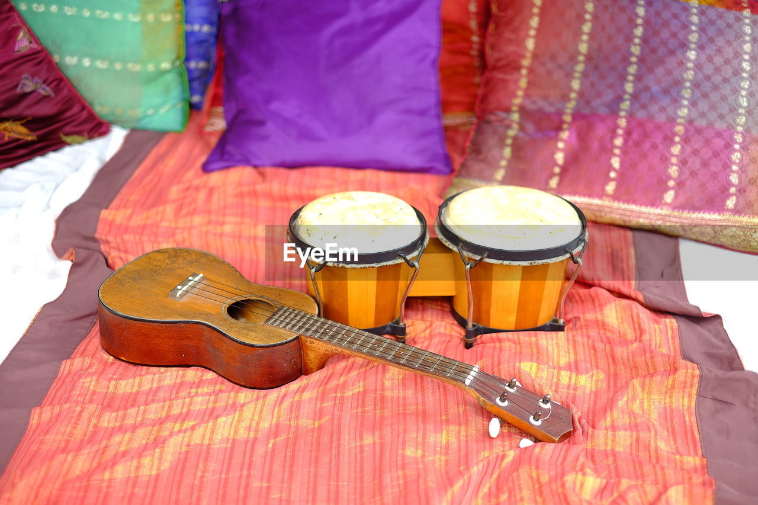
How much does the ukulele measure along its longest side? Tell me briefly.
It measures roughly 52.6 centimeters.
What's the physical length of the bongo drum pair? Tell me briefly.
I'd say 32.9 centimeters.
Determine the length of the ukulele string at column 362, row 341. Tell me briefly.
37.8 centimeters.
